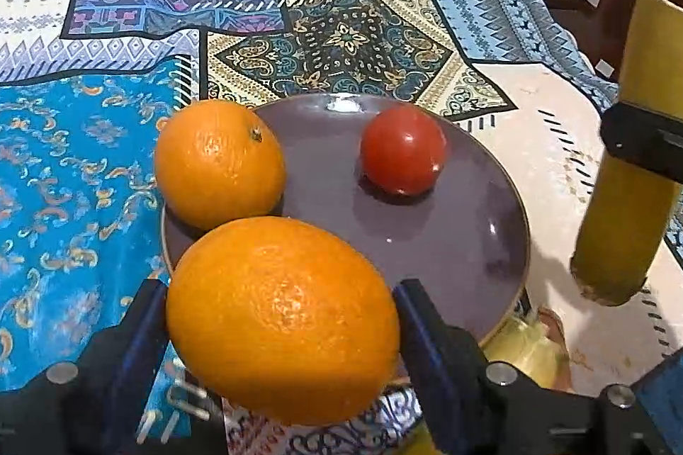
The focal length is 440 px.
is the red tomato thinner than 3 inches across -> yes
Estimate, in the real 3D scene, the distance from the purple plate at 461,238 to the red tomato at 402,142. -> ~2.5 inches
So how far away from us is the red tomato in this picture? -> Roughly 8.8 inches.
